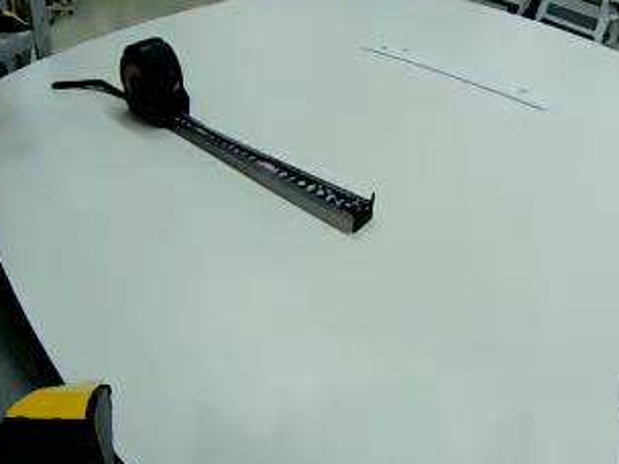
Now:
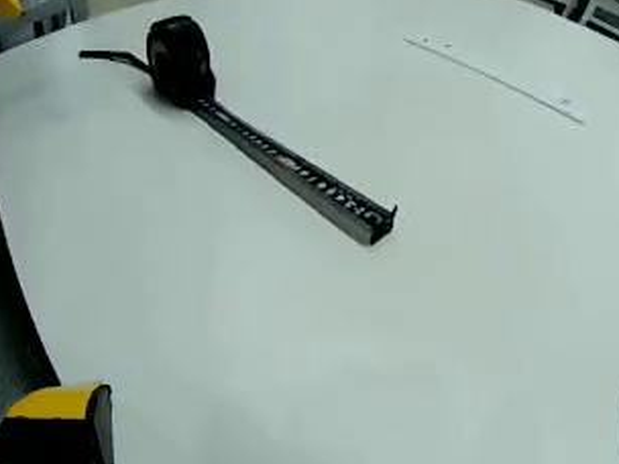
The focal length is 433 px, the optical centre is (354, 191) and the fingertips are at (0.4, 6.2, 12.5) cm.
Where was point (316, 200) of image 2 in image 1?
[296, 197]
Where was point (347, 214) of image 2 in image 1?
[328, 207]
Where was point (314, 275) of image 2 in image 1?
[302, 264]
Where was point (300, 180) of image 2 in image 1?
[279, 180]
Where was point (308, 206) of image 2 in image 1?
[288, 203]
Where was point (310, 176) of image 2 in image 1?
[289, 176]
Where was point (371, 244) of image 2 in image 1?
[353, 232]
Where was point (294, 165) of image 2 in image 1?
[272, 168]
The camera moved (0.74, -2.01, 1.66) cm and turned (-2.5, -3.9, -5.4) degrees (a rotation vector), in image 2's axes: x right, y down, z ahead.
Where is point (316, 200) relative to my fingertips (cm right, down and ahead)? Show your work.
Same point in image 1: (296, 197)
Lens distortion: small
With the camera's turn undone = (296, 197) rotated by (2.5, 3.9, 5.4) degrees = (326, 174)
Parallax in y = 174 − 200 = -26 px
Pixels from centre = 174 − 191 = -17 px
Depth = (focal length × move down − pixels from centre × move ahead) ÷ parallax = (433 × (-2.01) − (-17) × 1.66) ÷ (-26) = (-870.33 − (-28.22)) ÷ (-26) = -842.11 ÷ (-26) = 32.4 cm
Right of the camera = (x − centre x) × depth ÷ focal length = (316 − 354) × 32.4 ÷ 433 = -2.8 cm
Down from the camera = (y − centre y) × depth ÷ focal length = (200 − 191) × 32.4 ÷ 433 = 0.7 cm
Offset = (right, down, depth) − fingertips = (-2.8, 0.7, 32.4) − (0.4, 6.2, 12.5) = (-3.2, -5.5, 19.9) cm
If I closed now, would that point be between the fingertips? no
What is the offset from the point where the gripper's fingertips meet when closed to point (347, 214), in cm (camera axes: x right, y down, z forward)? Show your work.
Same point in image 1: (328, 207)
Lens distortion: small
With the camera's turn undone = (328, 207) rotated by (2.5, 3.9, 5.4) degrees = (357, 187)
Parallax in y = 187 − 214 = -27 px
Pixels from centre = 187 − 191 = -4 px
Depth = (focal length × move down − pixels from centre × move ahead) ÷ parallax = (433 × (-2.01) − (-4) × 1.66) ÷ (-27) = (-870.33 − (-6.64)) ÷ (-27) = -863.69 ÷ (-27) = 32.0 cm
Right of the camera = (x − centre x) × depth ÷ focal length = (347 − 354) × 32.0 ÷ 433 = -0.5 cm
Down from the camera = (y − centre y) × depth ÷ focal length = (214 − 191) × 32.0 ÷ 433 = 1.7 cm
Offset = (right, down, depth) − fingertips = (-0.5, 1.7, 32.0) − (0.4, 6.2, 12.5) = (-0.9, -4.5, 19.5) cm
If I closed now, would that point be between the fingertips? no
